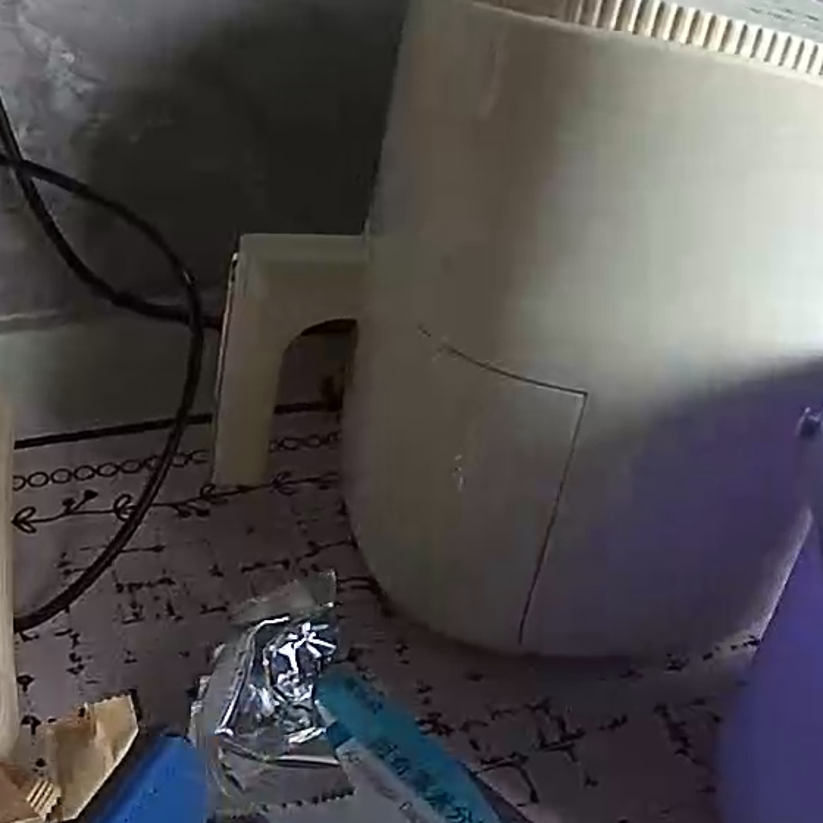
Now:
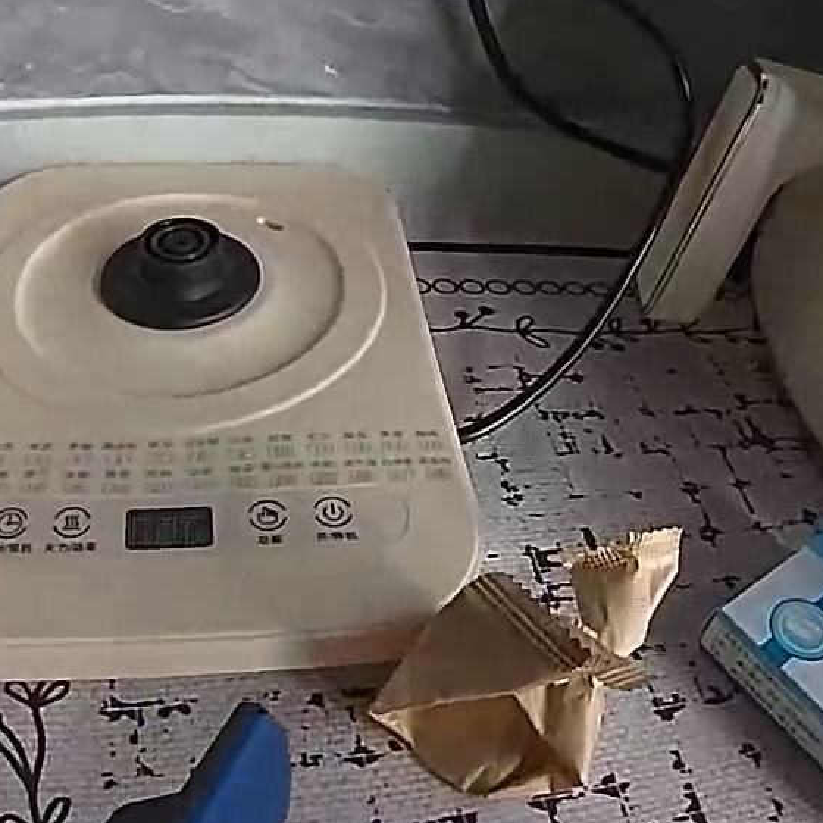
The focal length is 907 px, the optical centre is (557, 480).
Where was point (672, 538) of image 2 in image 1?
[125, 705]
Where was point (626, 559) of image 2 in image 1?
[87, 725]
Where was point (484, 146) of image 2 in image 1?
[96, 338]
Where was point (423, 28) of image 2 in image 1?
[19, 246]
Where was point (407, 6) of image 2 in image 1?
[1, 230]
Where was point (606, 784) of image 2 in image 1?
out of view
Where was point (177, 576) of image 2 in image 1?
out of view
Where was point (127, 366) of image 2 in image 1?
out of view
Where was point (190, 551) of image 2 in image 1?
out of view
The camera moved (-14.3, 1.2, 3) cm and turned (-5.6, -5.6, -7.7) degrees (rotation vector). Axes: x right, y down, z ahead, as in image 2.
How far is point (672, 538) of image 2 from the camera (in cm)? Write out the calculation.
In image 1: (125, 705)
Lens distortion: too large to triangulate
Estimated depth ≈ 23.6 cm
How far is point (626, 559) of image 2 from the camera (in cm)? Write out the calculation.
In image 1: (87, 725)
Lens distortion: too large to triangulate
Estimated depth ≈ 23.3 cm
